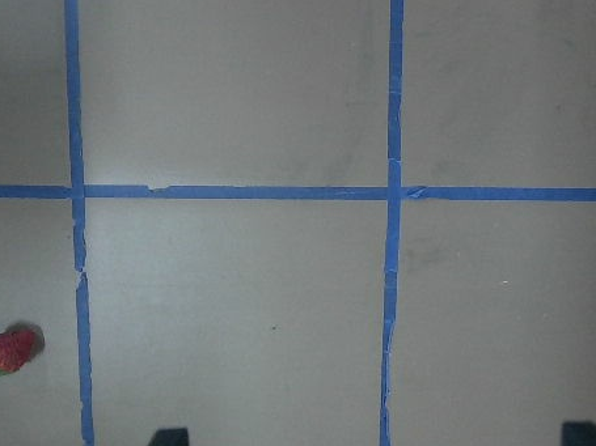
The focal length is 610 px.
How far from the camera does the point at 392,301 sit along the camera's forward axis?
479 millimetres

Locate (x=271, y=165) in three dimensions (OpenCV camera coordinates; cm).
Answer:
(-2.0, -4.4, 47.0)

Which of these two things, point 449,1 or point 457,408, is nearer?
point 449,1

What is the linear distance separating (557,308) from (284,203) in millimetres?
231

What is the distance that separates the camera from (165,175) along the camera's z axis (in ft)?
1.556

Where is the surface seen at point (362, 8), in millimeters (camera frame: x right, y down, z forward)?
(48, -161, 452)

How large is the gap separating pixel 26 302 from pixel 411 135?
1.084ft

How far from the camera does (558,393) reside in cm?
48.3

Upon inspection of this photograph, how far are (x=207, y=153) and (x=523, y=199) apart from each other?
247 millimetres

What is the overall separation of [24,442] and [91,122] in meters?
0.268

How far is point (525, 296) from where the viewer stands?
1.555 feet

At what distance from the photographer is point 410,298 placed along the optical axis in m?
0.478

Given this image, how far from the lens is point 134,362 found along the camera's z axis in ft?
1.621

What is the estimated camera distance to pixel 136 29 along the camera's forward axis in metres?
0.461

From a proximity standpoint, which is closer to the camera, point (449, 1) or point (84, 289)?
point (449, 1)

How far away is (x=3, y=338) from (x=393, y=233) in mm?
311

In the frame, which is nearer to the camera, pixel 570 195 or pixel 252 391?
pixel 570 195

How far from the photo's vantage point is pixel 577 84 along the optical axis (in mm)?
451

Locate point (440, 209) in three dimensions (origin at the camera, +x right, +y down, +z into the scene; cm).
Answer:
(11.1, -1.0, 46.8)

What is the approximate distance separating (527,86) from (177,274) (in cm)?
30.6

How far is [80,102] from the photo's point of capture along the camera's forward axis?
470 millimetres
